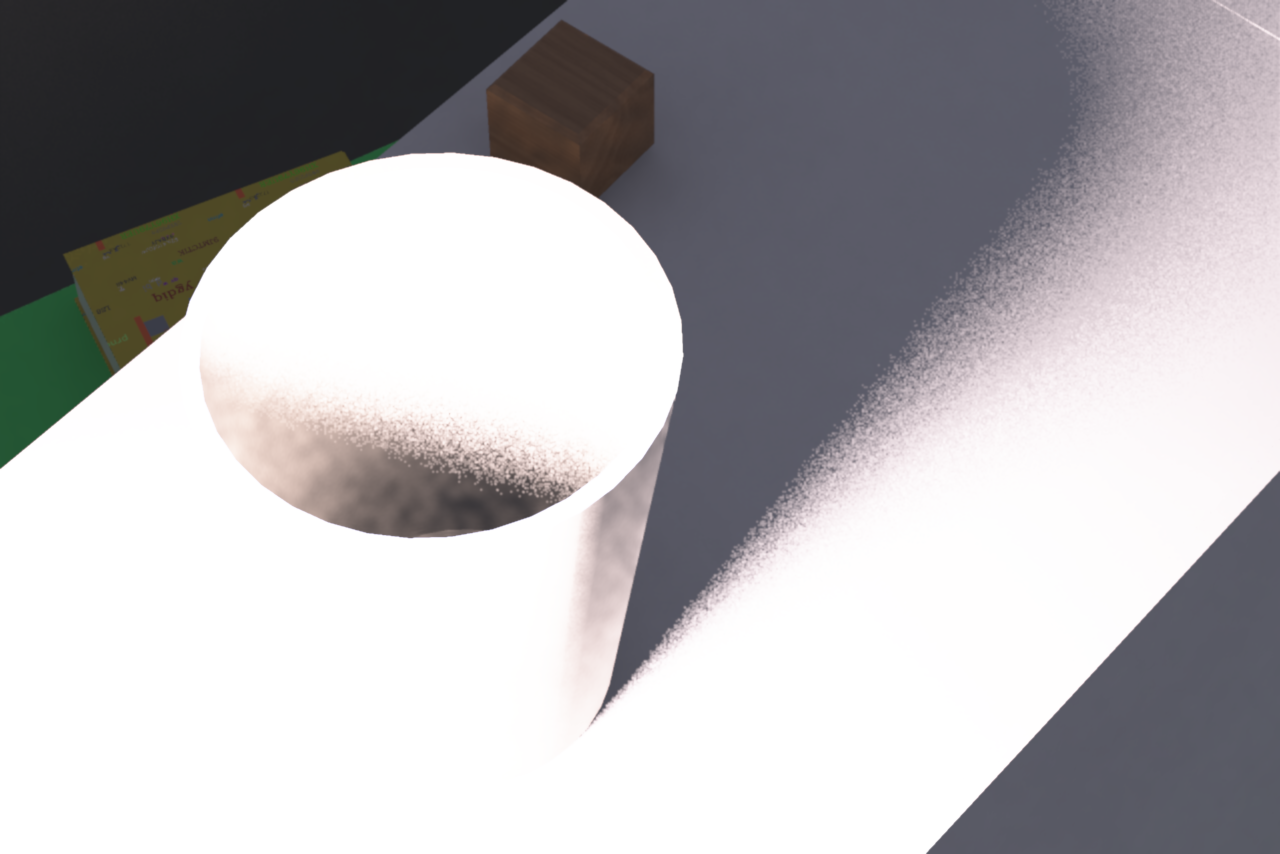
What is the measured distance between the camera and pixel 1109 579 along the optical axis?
56.4 centimetres

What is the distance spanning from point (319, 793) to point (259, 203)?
814 millimetres

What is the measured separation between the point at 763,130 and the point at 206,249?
2.366ft

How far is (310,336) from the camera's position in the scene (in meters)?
0.52

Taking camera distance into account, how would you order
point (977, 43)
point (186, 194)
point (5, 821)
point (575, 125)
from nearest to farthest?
point (5, 821) → point (575, 125) → point (977, 43) → point (186, 194)

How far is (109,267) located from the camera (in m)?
1.31

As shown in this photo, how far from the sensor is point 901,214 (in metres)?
0.61

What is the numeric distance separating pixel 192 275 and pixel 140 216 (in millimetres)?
578

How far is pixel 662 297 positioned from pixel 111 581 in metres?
0.13

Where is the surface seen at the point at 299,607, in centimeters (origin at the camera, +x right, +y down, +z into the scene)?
(-5.3, 2.8, 49.3)

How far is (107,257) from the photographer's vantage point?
1315 millimetres

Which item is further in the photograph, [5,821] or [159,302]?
[159,302]

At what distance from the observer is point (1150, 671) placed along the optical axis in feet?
1.93

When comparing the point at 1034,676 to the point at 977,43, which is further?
the point at 977,43

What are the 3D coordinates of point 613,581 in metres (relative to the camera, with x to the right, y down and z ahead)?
(-0.004, 0.024, 0.501)

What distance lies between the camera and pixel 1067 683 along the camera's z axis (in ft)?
1.81

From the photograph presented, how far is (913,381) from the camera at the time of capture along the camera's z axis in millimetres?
590
